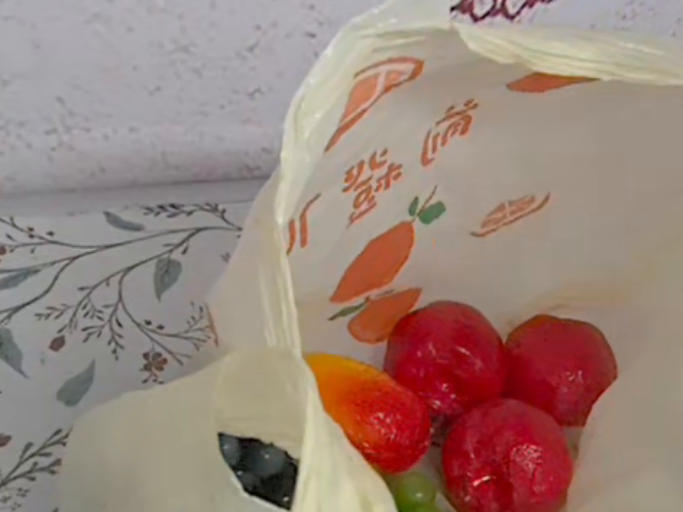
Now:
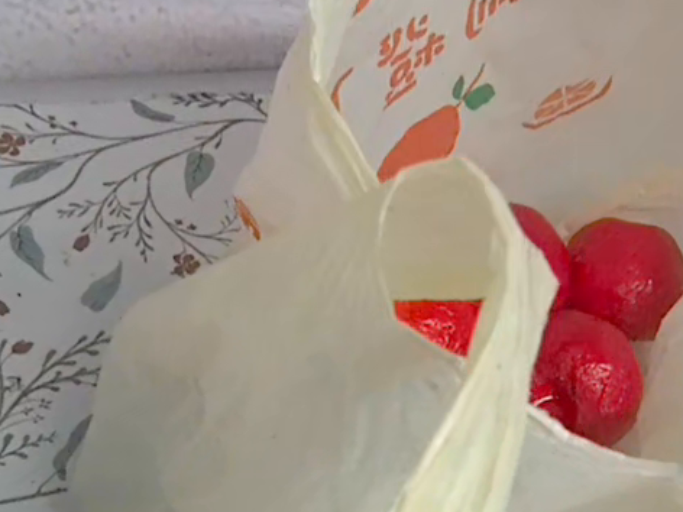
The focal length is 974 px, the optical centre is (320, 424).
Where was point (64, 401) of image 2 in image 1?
[40, 490]
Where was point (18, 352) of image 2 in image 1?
out of view
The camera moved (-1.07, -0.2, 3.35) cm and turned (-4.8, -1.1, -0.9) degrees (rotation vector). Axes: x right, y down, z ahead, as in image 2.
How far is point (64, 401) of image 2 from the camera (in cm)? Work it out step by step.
Match in image 1: (40, 490)
Lens distortion: small
Corrected for the turn = (40, 490) rotated by (4.8, 1.1, 0.9) degrees = (60, 404)
Disparity in x = 60 - 64 = -4 px, too small to triangulate
Estimated depth ≈ 39.6 cm
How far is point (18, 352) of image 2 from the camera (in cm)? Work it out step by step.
Match in image 1: out of view, so can't triangulate
Estimated depth ≈ 40.4 cm
